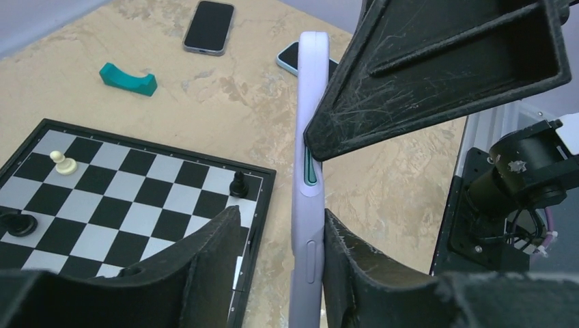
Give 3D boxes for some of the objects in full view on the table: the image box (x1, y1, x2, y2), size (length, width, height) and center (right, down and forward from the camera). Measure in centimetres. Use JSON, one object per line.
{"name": "teal plastic part", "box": [99, 63, 157, 96], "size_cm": [7.7, 2.6, 2.4], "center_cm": [-24.7, -12.7, 45.5]}

